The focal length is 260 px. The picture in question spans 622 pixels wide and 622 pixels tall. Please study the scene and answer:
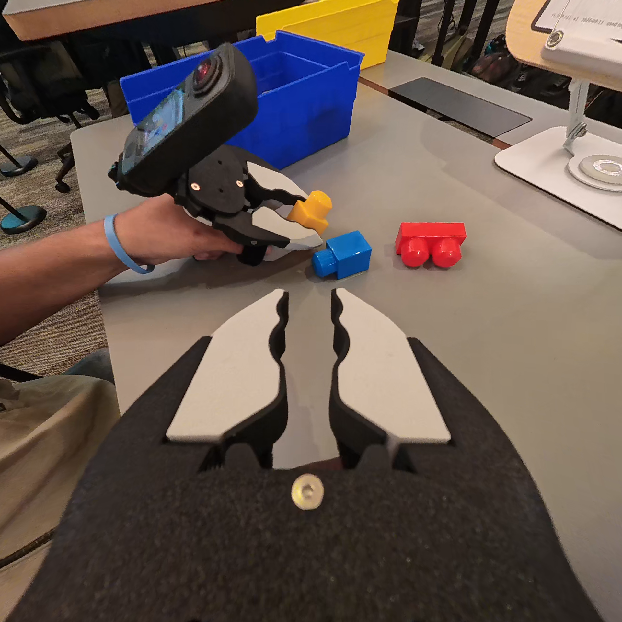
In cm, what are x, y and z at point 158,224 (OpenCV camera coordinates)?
(-13.8, -7.9, 23.6)

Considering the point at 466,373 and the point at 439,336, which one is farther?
the point at 439,336

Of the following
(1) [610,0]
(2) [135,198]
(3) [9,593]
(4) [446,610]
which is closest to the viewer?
(4) [446,610]

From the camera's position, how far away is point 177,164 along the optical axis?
18.1cm

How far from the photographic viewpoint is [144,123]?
0.597 ft

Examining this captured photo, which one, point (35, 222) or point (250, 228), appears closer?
point (250, 228)

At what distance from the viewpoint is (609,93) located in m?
1.211

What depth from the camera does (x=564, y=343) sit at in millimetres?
229

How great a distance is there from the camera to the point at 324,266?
0.265 meters

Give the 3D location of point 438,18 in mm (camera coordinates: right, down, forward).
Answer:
(1463, -3364, 3003)

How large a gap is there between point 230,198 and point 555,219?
36.9 centimetres

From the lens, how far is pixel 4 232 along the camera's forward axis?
1585 millimetres

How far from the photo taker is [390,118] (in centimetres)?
47.1

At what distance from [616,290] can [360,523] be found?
1.183 feet

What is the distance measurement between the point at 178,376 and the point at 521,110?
0.663 m

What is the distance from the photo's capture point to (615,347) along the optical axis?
0.224 meters

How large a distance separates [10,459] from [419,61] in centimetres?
95.1

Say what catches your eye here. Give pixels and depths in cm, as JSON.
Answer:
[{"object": "blue plastic bin", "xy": [296, 101], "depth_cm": 34.1}, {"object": "grey table", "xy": [437, 336], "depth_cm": 24.1}]
